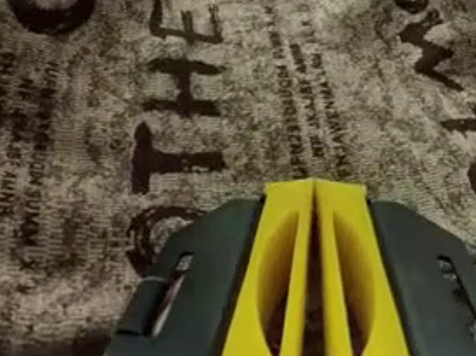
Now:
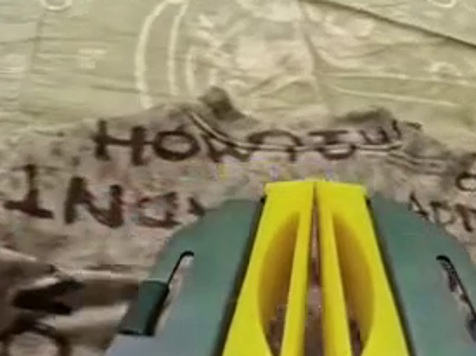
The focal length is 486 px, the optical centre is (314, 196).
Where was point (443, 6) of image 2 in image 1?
out of view
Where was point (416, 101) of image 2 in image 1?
out of view
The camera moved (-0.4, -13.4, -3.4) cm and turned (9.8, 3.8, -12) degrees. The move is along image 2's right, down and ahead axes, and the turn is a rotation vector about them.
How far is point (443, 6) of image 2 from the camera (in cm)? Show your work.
Same point in image 1: out of view, so can't triangulate
Estimated depth ≈ 78.0 cm
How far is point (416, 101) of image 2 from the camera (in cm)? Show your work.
Same point in image 1: out of view, so can't triangulate
Estimated depth ≈ 54.0 cm
